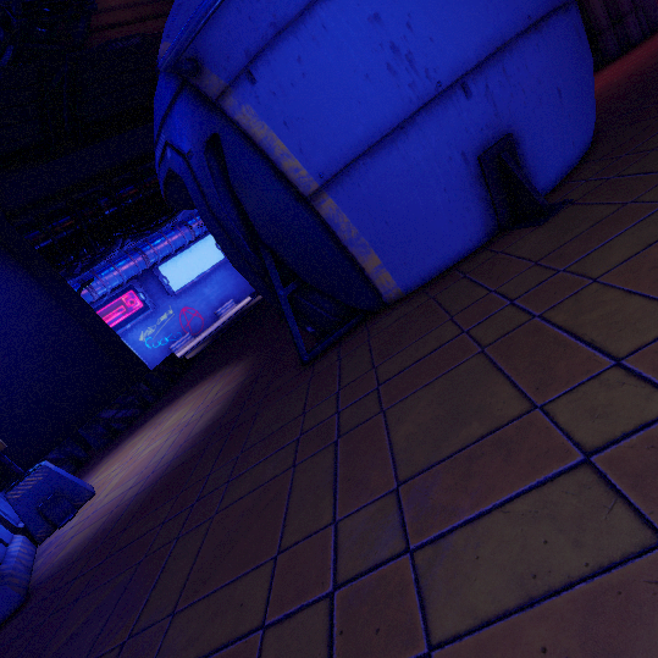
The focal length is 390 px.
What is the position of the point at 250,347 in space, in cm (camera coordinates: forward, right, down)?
(1032, -203, 51)

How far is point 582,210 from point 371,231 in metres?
2.18

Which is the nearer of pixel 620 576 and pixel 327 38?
pixel 620 576

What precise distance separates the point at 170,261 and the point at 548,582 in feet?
131

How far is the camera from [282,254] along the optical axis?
5.18 m

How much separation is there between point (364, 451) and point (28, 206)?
21.1 meters

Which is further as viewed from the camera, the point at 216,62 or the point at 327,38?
the point at 216,62

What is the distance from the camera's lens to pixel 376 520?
6.78 ft

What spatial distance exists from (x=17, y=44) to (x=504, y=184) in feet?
50.0

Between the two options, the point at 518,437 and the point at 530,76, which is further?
the point at 530,76

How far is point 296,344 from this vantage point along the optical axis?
5500 mm

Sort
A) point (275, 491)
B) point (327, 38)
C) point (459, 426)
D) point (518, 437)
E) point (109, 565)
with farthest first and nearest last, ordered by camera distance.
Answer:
point (327, 38), point (109, 565), point (275, 491), point (459, 426), point (518, 437)

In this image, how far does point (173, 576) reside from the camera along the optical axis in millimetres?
2942

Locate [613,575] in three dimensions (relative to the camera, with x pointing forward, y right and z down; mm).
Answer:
(1183, 915, 794)

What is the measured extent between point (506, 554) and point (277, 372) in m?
4.98

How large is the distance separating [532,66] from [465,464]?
15.4ft

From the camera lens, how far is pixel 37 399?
14.3 meters

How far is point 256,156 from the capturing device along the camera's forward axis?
4713mm

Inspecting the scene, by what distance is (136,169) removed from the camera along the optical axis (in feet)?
68.3

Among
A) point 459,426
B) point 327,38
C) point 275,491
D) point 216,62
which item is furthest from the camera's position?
point 216,62

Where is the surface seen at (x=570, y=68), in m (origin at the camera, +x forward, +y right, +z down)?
(4.80, 2.94, -3.14)

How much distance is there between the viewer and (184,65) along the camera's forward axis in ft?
15.4

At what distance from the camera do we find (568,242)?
345cm
